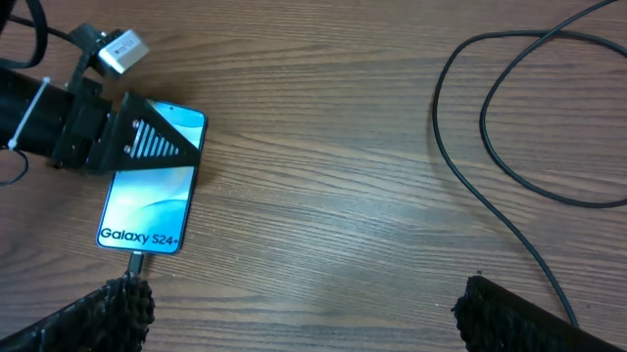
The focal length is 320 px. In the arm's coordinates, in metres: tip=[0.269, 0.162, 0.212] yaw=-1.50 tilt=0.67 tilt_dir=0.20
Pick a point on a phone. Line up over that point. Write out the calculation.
Phone: at (149, 198)
Going straight down, the gripper lands at: (334, 262)
Error right in the picture: about -0.186 m
Error up in the picture: about 0.061 m
Picture right, in the arm's axes = (cos(yaw), sin(yaw)) = (cos(-1.50), sin(-1.50)) = (0.071, -0.997)
Picture up, in the arm's axes = (-sin(yaw), cos(yaw)) = (0.997, 0.071)
Move = error right * picture right + error up * picture up = -0.186 * (0.071, -0.997) + 0.061 * (0.997, 0.071) = (0.048, 0.190) m
Target = tip + move = (0.269, 0.162) + (0.048, 0.190) = (0.317, 0.352) m
Length of the move = sqrt(0.048^2 + 0.190^2) = 0.196 m
Already lined up (within 0.02 m)? 0.196 >= 0.02, so no
